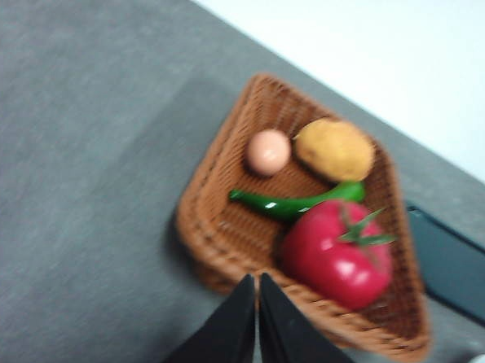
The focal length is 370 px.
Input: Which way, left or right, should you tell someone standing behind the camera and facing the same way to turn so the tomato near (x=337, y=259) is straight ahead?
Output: right
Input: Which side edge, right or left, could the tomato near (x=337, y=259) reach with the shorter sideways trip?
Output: right
